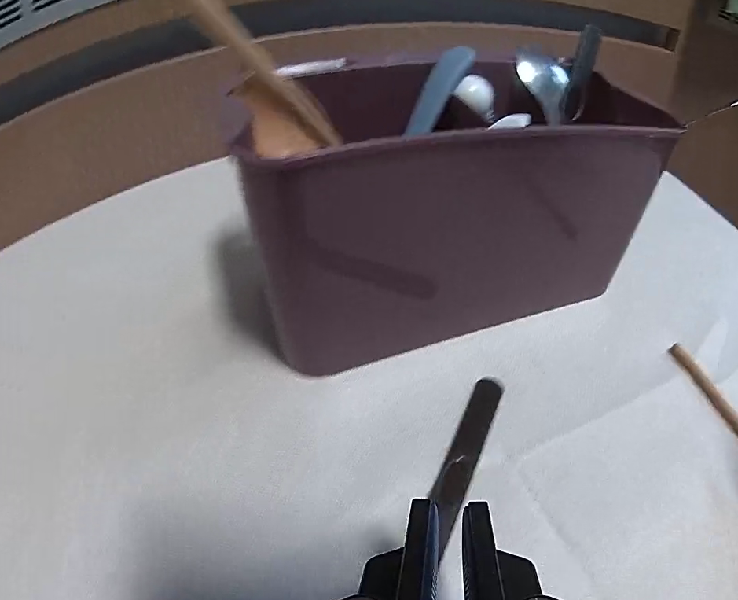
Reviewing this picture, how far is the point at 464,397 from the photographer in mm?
196

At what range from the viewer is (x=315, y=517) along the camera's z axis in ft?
0.525

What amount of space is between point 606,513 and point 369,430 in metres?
0.100

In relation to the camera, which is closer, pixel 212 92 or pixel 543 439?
pixel 543 439

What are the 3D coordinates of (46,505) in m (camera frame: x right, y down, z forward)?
(-0.143, 0.077, 0.160)

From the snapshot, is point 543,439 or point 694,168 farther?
point 694,168

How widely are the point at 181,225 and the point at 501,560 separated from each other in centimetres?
27.1

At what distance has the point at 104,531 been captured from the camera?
0.154 m

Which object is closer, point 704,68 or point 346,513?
point 346,513

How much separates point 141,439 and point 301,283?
9.7cm

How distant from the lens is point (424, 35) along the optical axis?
338 millimetres

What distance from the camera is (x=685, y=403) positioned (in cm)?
19.0

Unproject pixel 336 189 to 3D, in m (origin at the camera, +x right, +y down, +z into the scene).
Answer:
(-0.010, -0.034, 0.144)

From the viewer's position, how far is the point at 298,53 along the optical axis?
31.5cm

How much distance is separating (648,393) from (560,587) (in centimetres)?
10.5

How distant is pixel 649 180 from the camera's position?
187 millimetres

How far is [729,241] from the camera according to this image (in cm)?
29.3

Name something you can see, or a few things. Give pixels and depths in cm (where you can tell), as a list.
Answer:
- bin (445, 233): 17.2 cm
- wooden spoon (256, 68)
- cloth (130, 485): 16.9 cm
